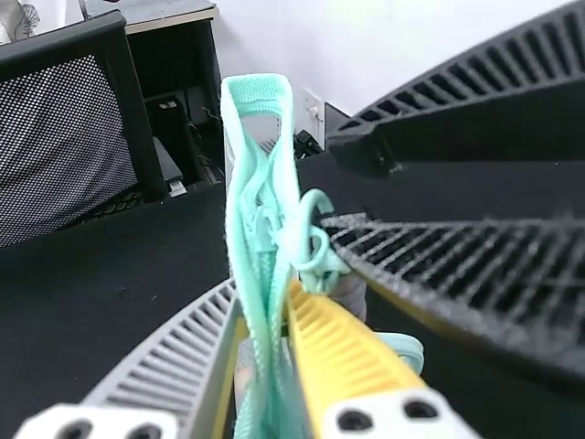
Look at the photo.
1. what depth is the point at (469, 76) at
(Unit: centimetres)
About 9.0 centimetres.
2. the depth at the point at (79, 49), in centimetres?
About 54.6 centimetres.
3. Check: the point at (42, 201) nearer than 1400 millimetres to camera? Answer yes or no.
Yes.
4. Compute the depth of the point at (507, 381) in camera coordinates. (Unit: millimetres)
About 261 millimetres.
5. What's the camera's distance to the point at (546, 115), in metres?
About 0.085 metres.
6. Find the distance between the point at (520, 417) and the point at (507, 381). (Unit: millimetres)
About 22 millimetres.
